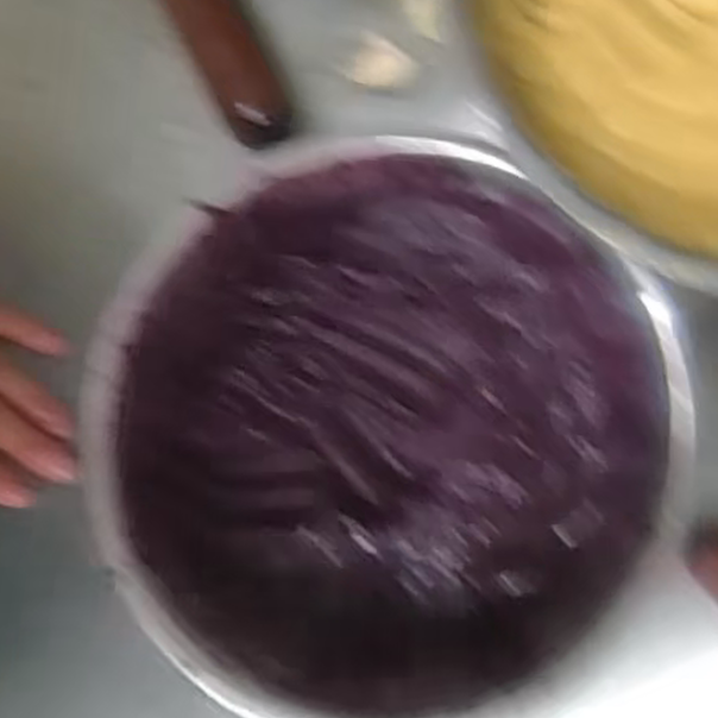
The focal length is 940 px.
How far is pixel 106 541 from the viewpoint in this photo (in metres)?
0.40

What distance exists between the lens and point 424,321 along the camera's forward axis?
476 millimetres

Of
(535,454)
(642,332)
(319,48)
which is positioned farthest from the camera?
(319,48)

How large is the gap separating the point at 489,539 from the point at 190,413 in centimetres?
15.3

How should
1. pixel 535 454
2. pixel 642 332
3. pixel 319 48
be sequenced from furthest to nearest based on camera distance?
pixel 319 48, pixel 535 454, pixel 642 332

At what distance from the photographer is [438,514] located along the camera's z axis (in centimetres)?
45.7

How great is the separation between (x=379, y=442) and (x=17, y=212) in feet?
0.74

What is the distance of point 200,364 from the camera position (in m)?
0.47

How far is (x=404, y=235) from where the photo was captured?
0.47 meters

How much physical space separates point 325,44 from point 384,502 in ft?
0.82

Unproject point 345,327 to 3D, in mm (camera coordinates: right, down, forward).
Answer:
(-6, -17, 480)

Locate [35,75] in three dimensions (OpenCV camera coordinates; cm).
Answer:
(-17.7, -15.7, 52.4)

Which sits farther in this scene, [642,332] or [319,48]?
[319,48]

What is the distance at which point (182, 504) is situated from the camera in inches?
18.08

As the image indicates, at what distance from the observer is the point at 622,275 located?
0.41m

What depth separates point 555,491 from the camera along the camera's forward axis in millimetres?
457

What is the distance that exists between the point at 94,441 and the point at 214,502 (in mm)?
74

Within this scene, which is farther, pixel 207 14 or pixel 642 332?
pixel 207 14

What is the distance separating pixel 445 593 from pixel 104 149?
29.0 centimetres

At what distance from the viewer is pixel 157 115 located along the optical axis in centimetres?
50.7

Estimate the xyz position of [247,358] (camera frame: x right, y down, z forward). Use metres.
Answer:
(-0.054, -0.002, 0.477)

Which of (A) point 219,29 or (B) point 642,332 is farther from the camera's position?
(A) point 219,29

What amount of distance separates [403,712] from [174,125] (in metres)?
0.31
